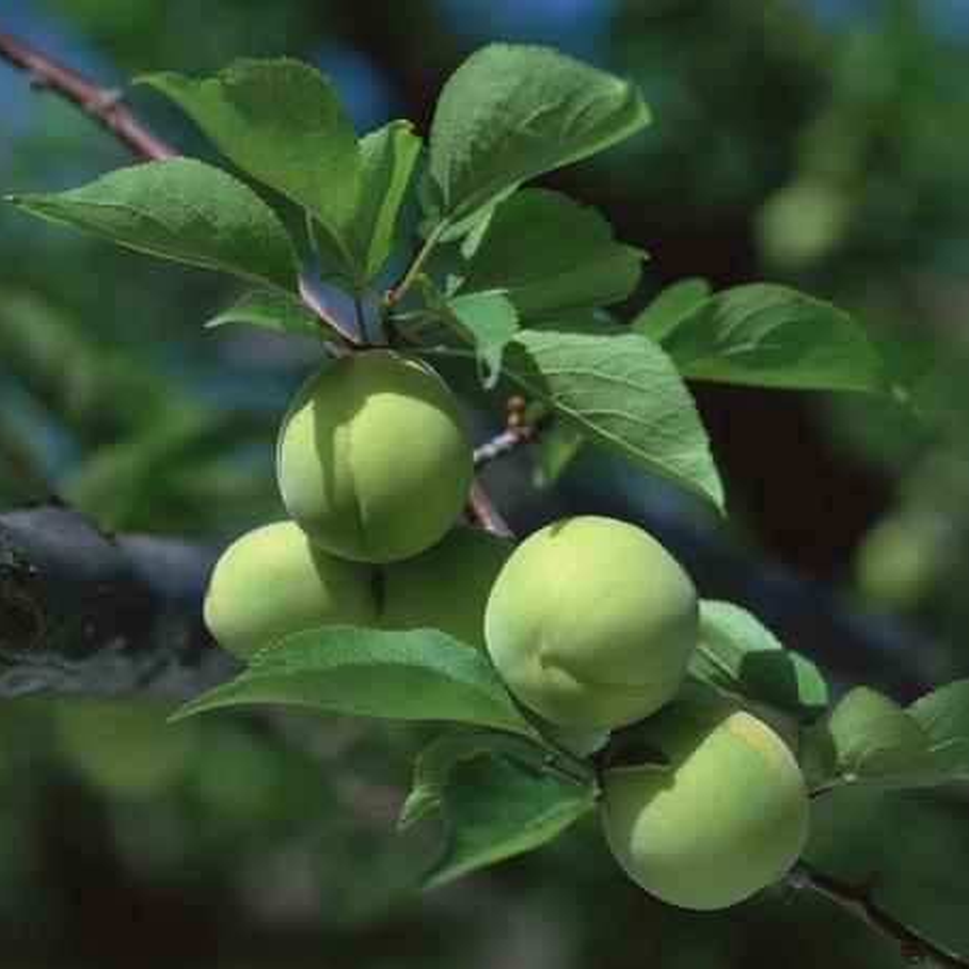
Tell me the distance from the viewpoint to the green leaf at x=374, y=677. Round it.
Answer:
0.34m.
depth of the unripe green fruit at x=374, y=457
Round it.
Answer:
0.37m.
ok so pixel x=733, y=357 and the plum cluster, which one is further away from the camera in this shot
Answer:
Pixel x=733, y=357.
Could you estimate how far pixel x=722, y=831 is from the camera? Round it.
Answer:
0.36m.
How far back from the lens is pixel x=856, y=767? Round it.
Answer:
0.38m.
